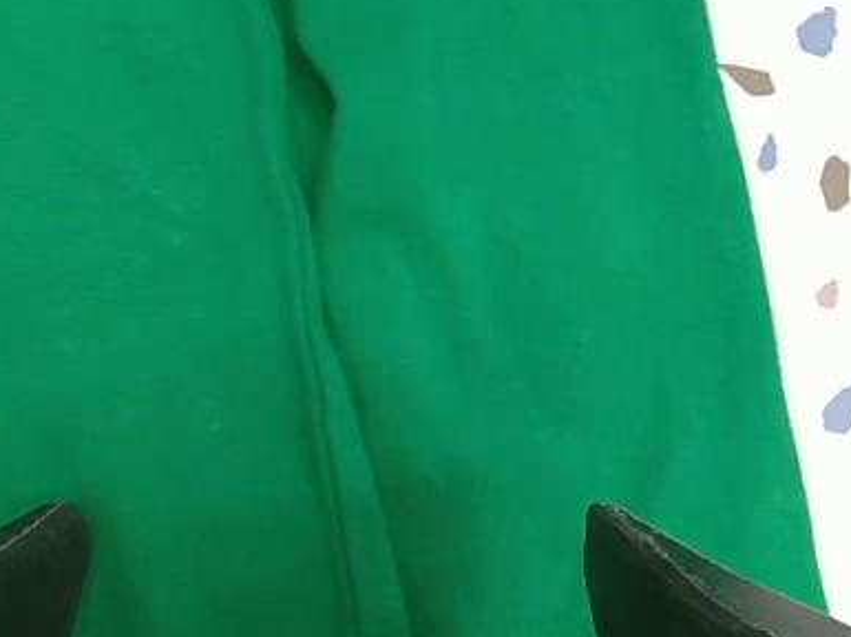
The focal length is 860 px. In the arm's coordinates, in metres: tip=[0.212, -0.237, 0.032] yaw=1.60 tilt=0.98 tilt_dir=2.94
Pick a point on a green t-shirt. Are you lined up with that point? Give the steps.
Green t-shirt: at (268, 202)
Spot straight below the gripper: (299, 516)
Offset right in the image ≈ -0.007 m
Offset up in the image ≈ 0.061 m
Image right, in the arm's axes = (cos(yaw), sin(yaw)) = (cos(1.60), sin(1.60)) = (-0.029, 1.000)
Image up, in the arm's axes = (-sin(yaw), cos(yaw)) = (-1.000, -0.029)
Move = offset right × image right + offset up × image up = -0.007 × (-0.029, 1.000) + 0.061 × (-1.000, -0.029) = (-0.061, -0.009) m
New position = tip + move = (0.212, -0.237) + (-0.061, -0.009) = (0.151, -0.246) m
Length of the move = √((-0.061)² + (-0.009)²) = 0.062 m
Lined up (within 0.02 m)? 0.062 ≥ 0.02, so no
